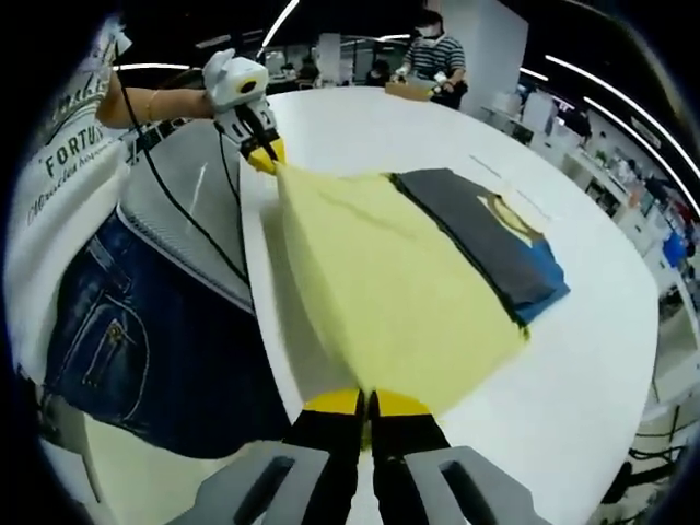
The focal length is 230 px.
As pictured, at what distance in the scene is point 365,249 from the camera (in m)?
0.254

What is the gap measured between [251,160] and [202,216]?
95mm

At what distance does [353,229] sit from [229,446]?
0.307m

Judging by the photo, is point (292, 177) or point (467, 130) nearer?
point (292, 177)

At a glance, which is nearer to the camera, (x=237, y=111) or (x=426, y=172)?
(x=237, y=111)

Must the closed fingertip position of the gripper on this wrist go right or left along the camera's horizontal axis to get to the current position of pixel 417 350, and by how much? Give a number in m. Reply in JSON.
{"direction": "right", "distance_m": 0.036}

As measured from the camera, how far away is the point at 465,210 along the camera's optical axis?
323mm

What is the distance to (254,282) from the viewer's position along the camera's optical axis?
0.240m

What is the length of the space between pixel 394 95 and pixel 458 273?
136.7cm

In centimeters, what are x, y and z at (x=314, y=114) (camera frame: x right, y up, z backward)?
(-17.2, 60.0, -67.5)

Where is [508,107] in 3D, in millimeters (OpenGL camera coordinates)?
(1571, 1845, -1596)

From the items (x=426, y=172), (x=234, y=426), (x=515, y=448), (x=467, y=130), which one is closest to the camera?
(x=515, y=448)

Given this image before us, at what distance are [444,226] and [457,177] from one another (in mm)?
173

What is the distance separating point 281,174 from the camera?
0.258 metres

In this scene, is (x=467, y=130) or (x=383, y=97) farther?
(x=383, y=97)

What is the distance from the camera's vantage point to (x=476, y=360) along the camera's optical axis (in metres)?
0.187

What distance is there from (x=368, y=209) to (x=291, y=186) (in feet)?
0.352

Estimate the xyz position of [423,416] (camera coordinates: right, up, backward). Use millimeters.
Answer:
(25, -55, -79)

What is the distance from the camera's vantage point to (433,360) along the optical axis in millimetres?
185

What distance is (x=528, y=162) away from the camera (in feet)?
1.884

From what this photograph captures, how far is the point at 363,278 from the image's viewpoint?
231 mm

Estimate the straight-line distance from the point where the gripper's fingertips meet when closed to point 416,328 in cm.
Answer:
8.4

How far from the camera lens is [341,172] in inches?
15.11

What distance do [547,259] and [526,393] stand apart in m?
0.215

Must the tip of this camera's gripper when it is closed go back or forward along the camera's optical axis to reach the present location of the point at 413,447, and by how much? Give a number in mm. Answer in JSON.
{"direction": "back", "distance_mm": 68}

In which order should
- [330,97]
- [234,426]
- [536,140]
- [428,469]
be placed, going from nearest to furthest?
[428,469] < [234,426] < [330,97] < [536,140]

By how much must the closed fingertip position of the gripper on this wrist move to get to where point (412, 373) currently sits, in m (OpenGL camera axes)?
(0.031, -0.023, -0.050)
